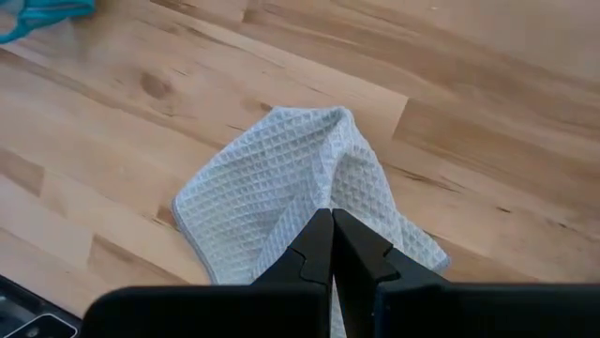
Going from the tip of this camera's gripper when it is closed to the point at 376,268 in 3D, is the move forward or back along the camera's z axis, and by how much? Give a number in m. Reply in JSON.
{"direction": "back", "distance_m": 0.044}

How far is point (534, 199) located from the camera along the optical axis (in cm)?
22.0

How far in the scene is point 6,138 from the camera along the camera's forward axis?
0.301 m

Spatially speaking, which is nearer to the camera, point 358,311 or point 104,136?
point 358,311

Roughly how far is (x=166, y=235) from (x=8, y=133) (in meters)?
0.193

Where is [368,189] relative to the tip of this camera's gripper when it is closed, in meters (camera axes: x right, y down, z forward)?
(0.033, -0.006, 0.101)

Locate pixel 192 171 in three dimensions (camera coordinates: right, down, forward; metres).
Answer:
(-0.100, 0.001, 0.267)

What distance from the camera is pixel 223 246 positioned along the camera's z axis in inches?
10.32

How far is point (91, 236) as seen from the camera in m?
0.296

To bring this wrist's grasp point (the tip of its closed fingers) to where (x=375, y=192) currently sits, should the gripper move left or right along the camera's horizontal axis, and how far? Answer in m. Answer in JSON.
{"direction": "right", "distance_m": 0.038}

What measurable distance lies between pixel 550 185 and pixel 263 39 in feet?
0.788

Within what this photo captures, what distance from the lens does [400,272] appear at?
0.063 meters

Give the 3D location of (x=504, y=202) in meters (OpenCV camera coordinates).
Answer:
(0.147, 0.024, 0.224)

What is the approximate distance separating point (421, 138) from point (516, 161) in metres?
0.068

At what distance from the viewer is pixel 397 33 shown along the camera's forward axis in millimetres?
224

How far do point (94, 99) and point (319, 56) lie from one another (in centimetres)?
21.1

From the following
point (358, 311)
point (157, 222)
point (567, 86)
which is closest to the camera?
point (358, 311)

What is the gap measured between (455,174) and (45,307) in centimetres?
40.7

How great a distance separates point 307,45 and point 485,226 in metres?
0.194

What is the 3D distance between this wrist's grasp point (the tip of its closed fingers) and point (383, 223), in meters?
0.117

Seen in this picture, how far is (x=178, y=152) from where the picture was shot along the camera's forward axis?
0.879 feet

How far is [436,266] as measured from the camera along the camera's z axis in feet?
0.732

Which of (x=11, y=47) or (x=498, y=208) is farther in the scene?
(x=11, y=47)

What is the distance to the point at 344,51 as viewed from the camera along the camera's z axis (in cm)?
23.2

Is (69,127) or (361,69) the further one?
(69,127)

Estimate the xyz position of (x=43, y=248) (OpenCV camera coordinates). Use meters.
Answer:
(-0.268, 0.080, 0.309)

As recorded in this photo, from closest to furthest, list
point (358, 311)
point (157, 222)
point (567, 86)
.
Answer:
1. point (358, 311)
2. point (567, 86)
3. point (157, 222)
